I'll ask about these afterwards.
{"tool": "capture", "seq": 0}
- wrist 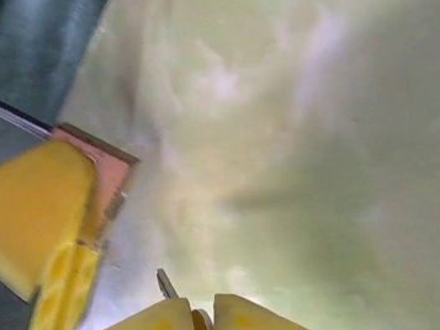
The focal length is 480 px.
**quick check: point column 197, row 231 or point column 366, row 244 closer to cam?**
Point column 366, row 244

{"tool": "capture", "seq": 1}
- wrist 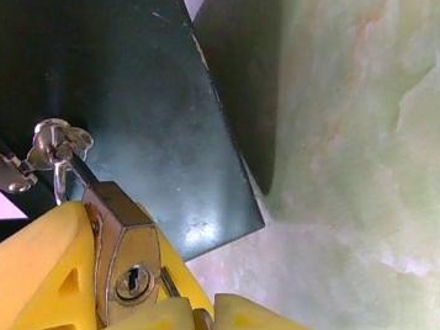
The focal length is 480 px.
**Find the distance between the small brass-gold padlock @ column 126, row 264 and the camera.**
About 4.0 inches

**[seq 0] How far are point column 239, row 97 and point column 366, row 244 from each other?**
About 1.6 inches

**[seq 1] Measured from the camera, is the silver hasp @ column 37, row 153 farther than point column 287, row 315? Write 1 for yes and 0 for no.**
0

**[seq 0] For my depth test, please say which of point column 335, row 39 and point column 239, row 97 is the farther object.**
Point column 239, row 97

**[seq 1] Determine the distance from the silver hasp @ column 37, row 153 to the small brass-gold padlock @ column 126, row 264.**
About 2.6 inches

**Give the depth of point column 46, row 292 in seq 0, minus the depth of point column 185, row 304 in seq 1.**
1.2 inches

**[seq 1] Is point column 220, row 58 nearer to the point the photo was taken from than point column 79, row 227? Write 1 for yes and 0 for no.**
0

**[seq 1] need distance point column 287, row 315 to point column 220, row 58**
About 5.9 inches

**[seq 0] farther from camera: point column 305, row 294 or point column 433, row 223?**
Point column 305, row 294

